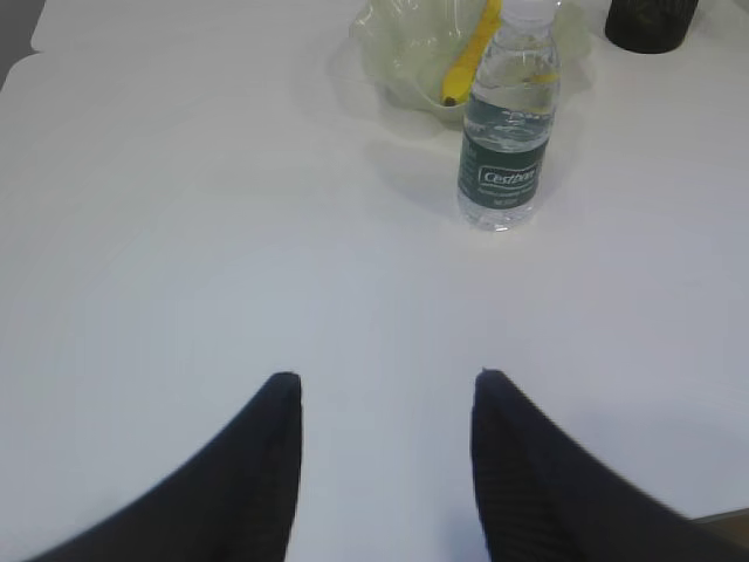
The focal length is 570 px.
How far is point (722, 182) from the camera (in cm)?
46.4
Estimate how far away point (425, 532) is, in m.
0.314
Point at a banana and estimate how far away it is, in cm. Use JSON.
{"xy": [459, 79], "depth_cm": 50.4}
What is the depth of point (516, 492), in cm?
8.9
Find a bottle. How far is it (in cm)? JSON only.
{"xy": [510, 108], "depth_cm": 36.1}
